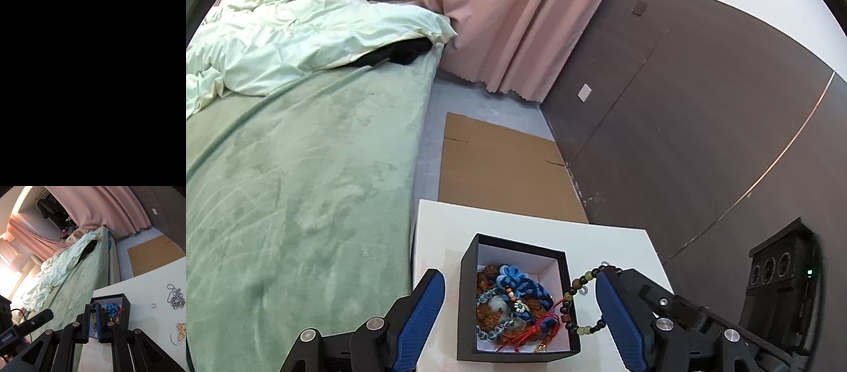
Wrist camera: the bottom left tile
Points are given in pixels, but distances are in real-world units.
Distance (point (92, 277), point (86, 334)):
40.8 centimeters
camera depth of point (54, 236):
195.8 centimeters
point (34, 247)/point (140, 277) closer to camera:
point (140, 277)
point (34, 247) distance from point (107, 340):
245.6 centimeters
